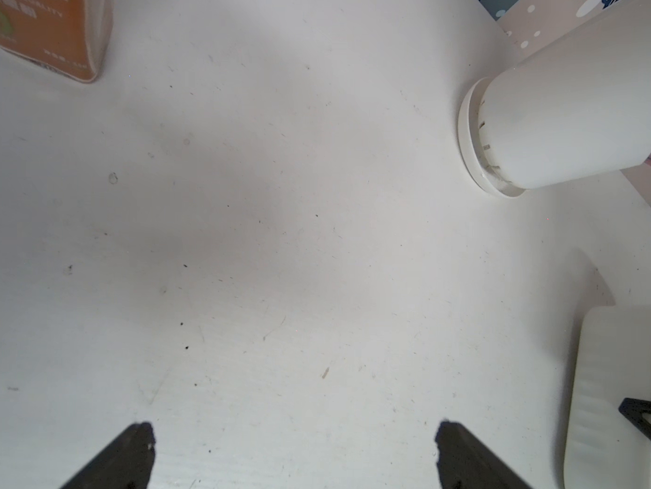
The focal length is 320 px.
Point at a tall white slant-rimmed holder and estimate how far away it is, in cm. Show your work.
Position in the image: (568, 117)
Edge pixels: (578, 27), (650, 152)
Size in pixels = sqrt((650 - 578)**2 + (152 - 27)**2) = 144 px
Real size ~ 10.1 cm
Distance from the camera = focal length * real size / size in pixels = 320 * 10.1 / 144 = 22.4 cm
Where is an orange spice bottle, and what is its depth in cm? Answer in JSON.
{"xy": [47, 21], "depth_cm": 12.6}
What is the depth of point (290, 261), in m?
0.21
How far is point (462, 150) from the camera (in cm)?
31.4
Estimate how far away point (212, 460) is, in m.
0.17
